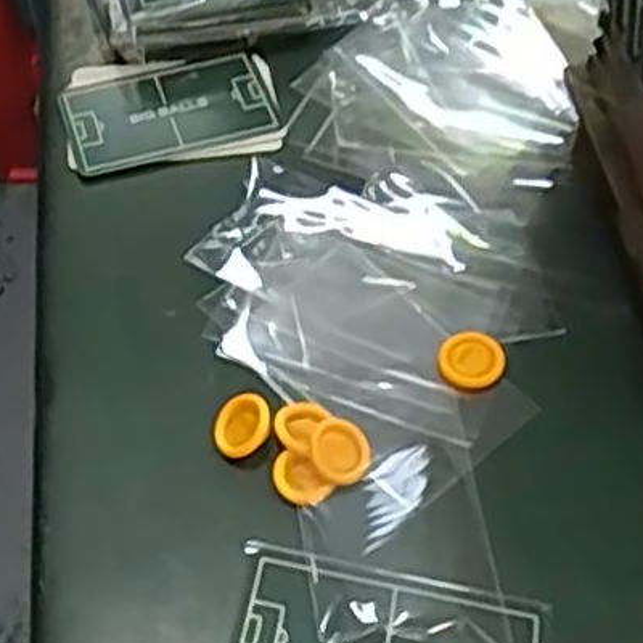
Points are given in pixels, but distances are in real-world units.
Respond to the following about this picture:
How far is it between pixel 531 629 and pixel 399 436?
0.232 feet

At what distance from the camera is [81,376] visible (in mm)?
349

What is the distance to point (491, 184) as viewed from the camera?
410 mm

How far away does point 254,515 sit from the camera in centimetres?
31.5

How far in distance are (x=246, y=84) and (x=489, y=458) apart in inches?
7.70

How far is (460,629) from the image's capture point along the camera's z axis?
0.29 m

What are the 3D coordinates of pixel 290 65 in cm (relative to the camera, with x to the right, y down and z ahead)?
(-1.4, -10.8, 44.7)

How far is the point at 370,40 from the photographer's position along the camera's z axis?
45.2cm

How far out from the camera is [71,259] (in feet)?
1.26

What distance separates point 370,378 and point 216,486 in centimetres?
6.4

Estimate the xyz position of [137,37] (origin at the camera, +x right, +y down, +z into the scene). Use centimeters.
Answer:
(-7.8, -11.9, 43.5)

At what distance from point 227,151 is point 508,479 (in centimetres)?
17.1

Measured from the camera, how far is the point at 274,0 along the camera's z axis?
445mm

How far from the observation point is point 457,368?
349 millimetres

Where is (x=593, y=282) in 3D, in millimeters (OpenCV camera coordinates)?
(92, -13, 375)

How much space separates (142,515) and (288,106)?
0.19 metres

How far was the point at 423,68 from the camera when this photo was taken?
0.45 meters
